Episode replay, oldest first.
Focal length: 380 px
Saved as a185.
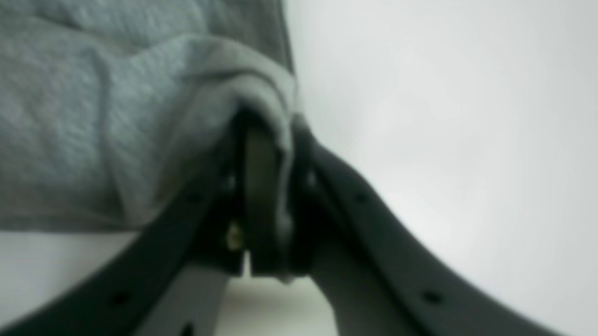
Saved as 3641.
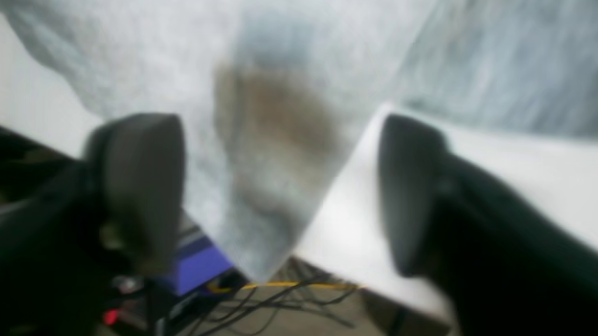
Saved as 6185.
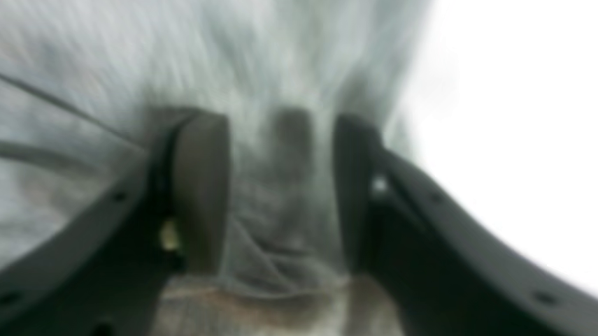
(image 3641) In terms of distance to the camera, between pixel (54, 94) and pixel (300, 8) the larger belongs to pixel (54, 94).
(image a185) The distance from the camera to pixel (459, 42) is 0.184 m.
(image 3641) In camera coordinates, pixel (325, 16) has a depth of 0.126 m.
